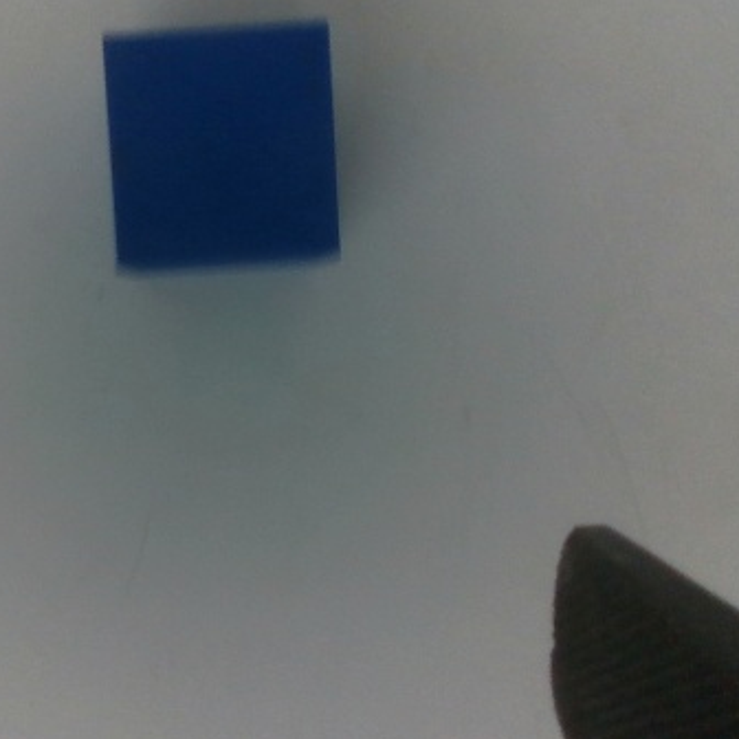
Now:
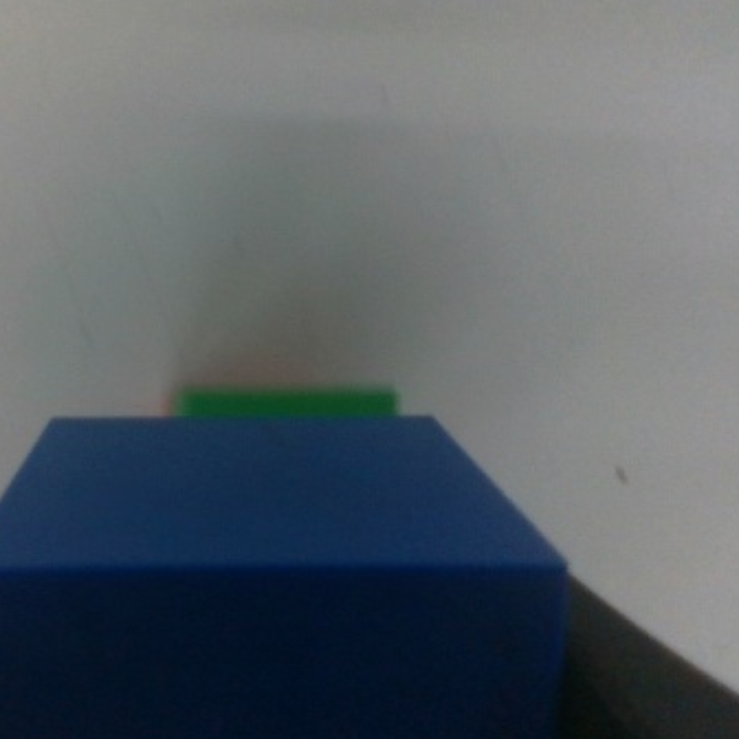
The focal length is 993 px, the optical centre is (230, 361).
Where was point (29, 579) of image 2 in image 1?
on the gripper
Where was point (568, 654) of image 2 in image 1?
on the gripper
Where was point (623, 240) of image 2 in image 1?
out of view
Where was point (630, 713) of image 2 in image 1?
on the gripper
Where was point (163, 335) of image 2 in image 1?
out of view
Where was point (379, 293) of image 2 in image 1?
out of view
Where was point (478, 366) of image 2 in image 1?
out of view
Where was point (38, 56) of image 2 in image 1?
out of view
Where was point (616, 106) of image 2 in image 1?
out of view
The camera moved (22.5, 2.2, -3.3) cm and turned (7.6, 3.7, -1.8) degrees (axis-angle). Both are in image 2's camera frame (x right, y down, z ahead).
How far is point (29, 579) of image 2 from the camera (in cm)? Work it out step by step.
In image 1: it moves with the camera, so can't triangulate
Estimated depth ~ 9.7 cm
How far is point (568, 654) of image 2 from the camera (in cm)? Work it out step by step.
In image 1: it moves with the camera, so can't triangulate
Estimated depth ~ 8.8 cm
